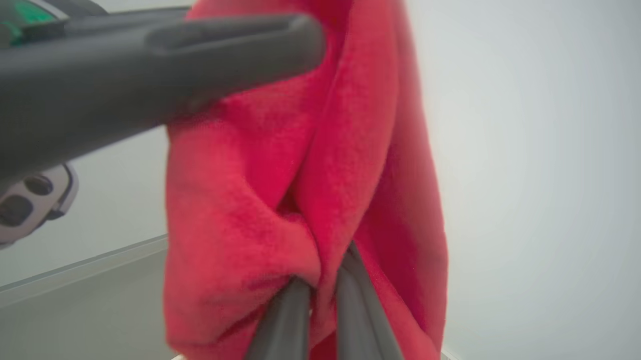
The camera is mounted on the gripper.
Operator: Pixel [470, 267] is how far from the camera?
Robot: Estimated at 52.2 centimetres.
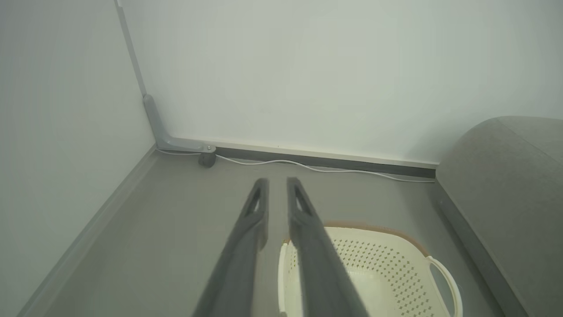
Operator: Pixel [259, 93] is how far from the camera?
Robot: Estimated at 69.9 centimetres.
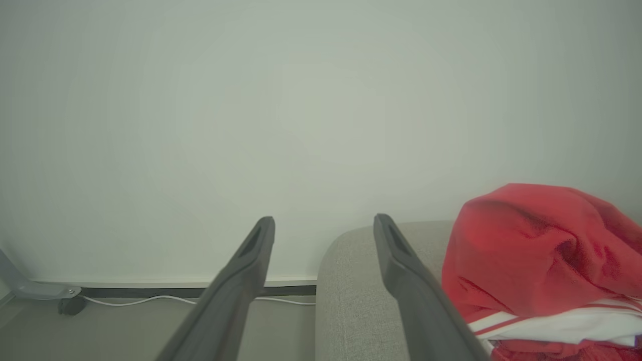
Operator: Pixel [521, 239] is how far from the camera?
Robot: Estimated at 17.5 centimetres.
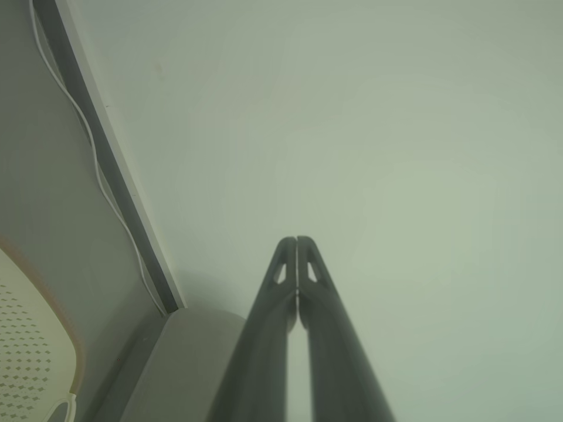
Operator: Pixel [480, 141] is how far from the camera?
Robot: Estimated at 60.0 centimetres.
